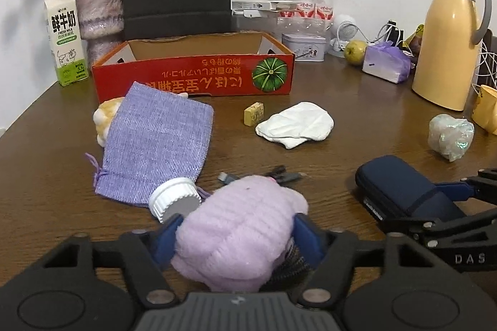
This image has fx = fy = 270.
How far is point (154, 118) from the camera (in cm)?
24.9
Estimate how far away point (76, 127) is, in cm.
35.0
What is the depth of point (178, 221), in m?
0.128
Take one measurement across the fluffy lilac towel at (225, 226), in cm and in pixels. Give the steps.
True size: about 4.8 cm
Edge pixels: (194, 210), (283, 256)
Size in pixels = sqrt((283 - 194)^2 + (256 - 210)^2) = 100 px
